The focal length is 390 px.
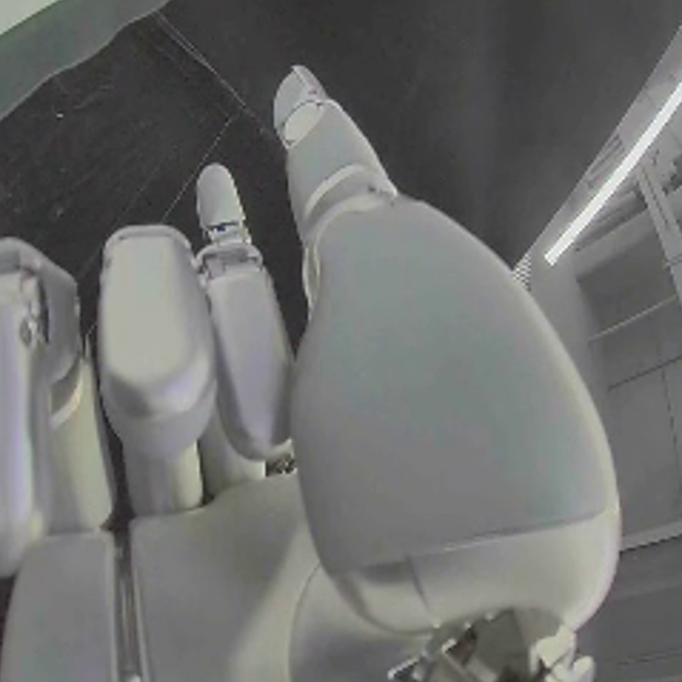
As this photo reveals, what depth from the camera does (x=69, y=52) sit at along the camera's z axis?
230mm

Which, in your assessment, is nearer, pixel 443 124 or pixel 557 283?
pixel 443 124

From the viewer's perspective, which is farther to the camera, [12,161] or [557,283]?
[557,283]

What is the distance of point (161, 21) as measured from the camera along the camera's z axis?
0.750 m

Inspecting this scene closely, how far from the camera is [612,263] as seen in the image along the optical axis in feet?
8.395

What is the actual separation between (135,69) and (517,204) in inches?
43.77

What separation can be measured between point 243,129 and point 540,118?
0.809m

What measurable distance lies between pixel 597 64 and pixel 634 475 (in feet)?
7.163

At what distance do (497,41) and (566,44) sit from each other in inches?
7.67

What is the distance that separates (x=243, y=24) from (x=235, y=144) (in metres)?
0.245

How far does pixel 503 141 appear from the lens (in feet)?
3.092

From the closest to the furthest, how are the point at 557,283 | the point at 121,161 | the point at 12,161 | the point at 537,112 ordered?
1. the point at 12,161
2. the point at 121,161
3. the point at 537,112
4. the point at 557,283

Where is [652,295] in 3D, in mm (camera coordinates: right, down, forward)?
(2206, -148, 2228)

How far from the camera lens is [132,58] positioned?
2.383 ft

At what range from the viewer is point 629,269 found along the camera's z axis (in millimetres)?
2427

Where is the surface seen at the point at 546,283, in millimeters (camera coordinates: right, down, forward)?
(1334, -250, 2295)

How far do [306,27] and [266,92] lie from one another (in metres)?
0.177

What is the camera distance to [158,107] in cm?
76.9

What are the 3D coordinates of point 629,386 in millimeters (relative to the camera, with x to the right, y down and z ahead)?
(1963, 340, 2252)

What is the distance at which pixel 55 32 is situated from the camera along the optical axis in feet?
0.642

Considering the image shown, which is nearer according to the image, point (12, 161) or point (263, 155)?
point (12, 161)

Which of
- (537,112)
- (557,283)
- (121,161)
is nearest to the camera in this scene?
(121,161)

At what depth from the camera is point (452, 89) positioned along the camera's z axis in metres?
0.857
